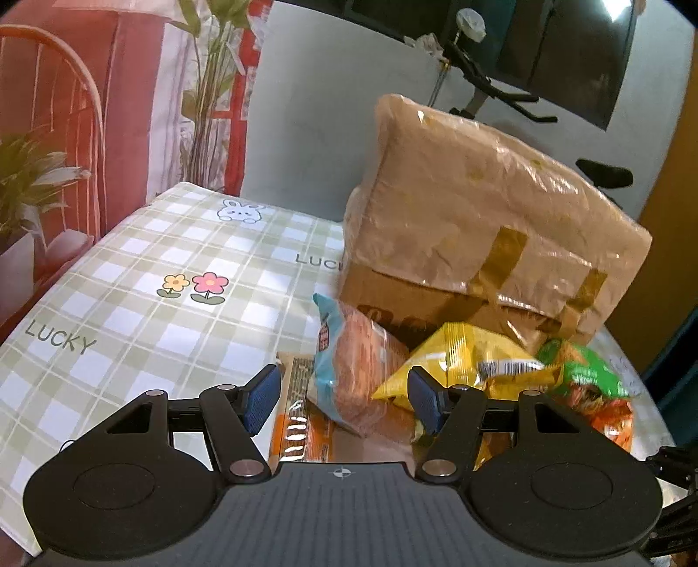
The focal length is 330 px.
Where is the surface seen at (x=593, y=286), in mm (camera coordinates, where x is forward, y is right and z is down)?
(247, 241, -9)

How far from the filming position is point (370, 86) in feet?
4.008

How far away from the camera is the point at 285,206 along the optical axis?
134.6cm

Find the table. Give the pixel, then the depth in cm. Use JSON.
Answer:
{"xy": [131, 313], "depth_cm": 27.5}

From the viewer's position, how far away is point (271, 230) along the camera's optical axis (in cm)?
46.2

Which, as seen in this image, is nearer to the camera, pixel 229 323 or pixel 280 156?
pixel 229 323

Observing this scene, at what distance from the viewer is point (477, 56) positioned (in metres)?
1.314

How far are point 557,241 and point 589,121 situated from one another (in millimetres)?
1391

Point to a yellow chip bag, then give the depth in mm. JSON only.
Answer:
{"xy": [471, 364], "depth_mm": 201}

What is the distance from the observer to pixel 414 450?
0.241 metres

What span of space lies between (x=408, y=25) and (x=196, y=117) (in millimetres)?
1377

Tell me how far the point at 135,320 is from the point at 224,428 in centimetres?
26.0

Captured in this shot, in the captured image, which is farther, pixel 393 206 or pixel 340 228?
pixel 340 228

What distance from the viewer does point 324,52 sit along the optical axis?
0.984 meters

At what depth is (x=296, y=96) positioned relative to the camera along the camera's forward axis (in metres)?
1.043

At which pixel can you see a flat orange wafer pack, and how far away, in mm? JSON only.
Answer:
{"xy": [301, 430], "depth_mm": 207}

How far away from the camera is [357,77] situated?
1150 millimetres

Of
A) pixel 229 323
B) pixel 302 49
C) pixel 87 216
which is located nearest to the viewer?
pixel 229 323

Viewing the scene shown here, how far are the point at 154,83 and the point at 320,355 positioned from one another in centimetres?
47.7

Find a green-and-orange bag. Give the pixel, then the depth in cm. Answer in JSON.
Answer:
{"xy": [590, 379], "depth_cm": 20.8}

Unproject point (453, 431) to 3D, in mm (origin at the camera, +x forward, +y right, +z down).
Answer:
(73, 27, 34)
